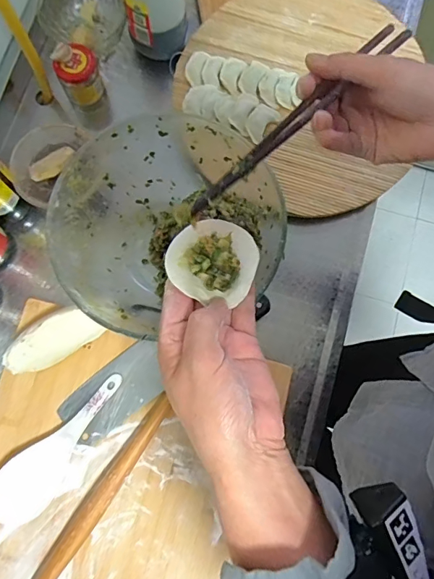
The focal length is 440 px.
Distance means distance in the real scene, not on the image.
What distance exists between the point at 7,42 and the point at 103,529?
0.651 metres

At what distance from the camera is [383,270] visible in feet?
4.797

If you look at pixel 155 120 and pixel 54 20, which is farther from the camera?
pixel 54 20

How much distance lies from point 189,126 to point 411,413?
0.392m

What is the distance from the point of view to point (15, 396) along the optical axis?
0.551 m

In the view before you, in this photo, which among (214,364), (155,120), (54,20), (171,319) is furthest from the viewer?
(54,20)

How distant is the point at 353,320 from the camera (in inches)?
55.22

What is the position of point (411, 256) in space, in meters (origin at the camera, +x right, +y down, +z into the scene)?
(0.654, -0.110, 1.468)

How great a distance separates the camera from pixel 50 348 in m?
0.537

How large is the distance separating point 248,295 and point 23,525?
0.435m

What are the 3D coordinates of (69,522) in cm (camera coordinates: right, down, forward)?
(-17.5, 27.6, 51.7)

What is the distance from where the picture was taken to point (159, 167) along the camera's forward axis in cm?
58.1

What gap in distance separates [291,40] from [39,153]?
15.86 inches

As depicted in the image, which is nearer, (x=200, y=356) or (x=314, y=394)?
(x=200, y=356)

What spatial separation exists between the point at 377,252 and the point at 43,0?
1203mm

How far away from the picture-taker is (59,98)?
2.244 feet

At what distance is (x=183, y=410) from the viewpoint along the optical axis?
26.0 centimetres

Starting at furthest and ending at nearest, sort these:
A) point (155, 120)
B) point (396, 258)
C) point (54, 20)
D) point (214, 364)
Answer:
point (396, 258), point (54, 20), point (155, 120), point (214, 364)

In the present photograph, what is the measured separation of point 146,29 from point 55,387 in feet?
1.606

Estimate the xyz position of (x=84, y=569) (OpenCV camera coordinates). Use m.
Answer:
(-0.156, 0.331, 0.517)

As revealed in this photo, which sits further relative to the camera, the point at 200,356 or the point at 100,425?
the point at 100,425

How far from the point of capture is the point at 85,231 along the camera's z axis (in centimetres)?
55.5

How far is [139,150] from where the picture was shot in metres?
0.551
